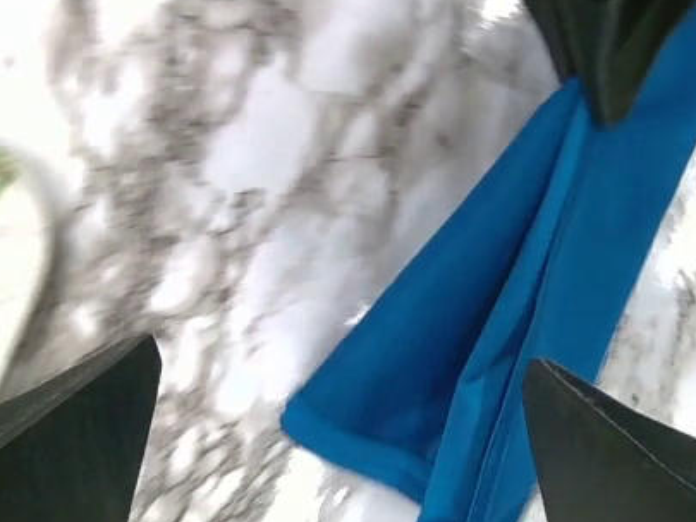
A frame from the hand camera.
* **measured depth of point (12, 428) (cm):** 10
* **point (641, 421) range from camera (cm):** 10
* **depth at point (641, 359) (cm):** 26
